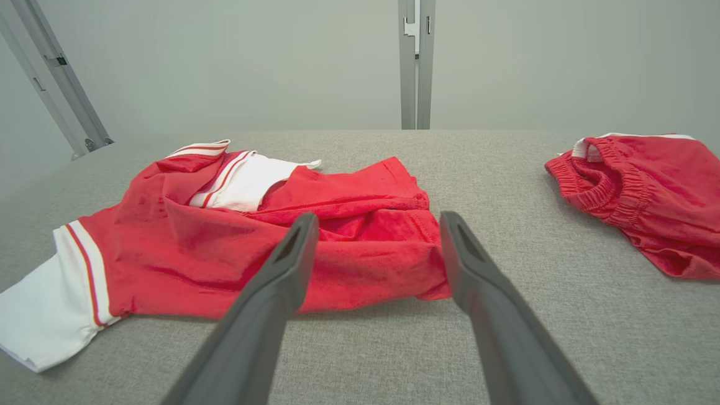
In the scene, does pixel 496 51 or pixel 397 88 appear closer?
pixel 496 51

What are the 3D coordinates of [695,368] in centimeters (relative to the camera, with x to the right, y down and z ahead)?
(20.7, 10.3, 17.3)

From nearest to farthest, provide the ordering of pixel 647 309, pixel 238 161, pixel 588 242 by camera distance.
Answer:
pixel 647 309, pixel 588 242, pixel 238 161

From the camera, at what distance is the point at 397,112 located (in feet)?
2.594

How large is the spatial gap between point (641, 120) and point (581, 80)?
18.5cm

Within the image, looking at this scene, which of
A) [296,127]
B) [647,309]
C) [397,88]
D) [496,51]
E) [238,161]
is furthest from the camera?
[296,127]

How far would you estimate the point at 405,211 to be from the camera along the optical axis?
0.838 feet

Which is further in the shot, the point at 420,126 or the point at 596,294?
the point at 420,126

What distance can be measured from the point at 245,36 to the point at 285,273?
2.732 ft

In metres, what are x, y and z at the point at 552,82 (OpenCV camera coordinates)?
(0.441, -0.275, 0.677)

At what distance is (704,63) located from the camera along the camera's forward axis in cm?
58.6

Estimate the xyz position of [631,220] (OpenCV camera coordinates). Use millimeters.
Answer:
(221, 15, 239)

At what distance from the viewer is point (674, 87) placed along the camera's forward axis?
628mm

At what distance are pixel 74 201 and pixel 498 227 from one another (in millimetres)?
515

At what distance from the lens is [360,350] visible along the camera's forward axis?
20.6cm

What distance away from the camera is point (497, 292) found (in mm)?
74

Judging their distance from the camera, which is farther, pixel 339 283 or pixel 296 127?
pixel 296 127

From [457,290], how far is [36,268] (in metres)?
0.410

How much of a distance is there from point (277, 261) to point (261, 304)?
1.6cm

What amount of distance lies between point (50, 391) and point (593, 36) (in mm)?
954

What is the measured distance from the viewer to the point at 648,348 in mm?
185

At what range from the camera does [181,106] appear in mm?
896

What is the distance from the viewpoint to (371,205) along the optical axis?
0.273 m
